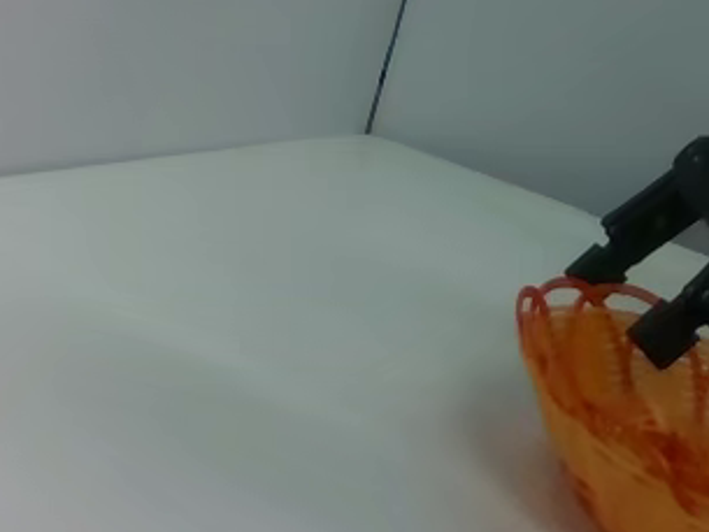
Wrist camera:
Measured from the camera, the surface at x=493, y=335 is 0.585 metres away.
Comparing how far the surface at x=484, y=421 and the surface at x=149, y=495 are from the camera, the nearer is the surface at x=149, y=495.
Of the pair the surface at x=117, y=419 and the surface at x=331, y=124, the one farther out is the surface at x=331, y=124.
